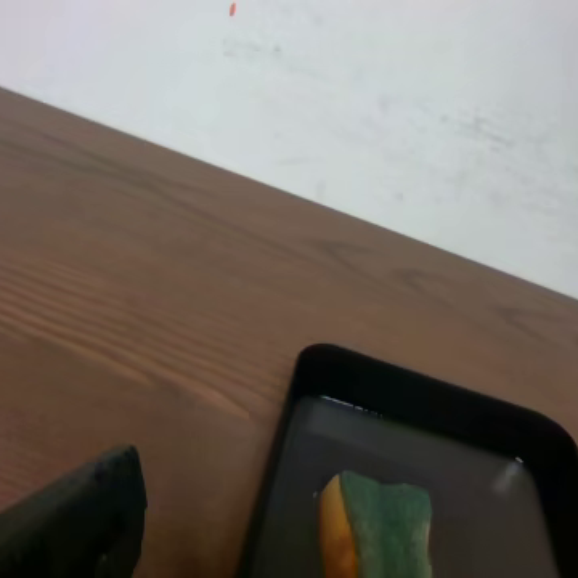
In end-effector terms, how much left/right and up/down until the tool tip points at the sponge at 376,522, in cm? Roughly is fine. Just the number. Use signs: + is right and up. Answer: [+1, -13]
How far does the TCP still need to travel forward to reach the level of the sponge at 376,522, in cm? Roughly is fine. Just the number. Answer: 10
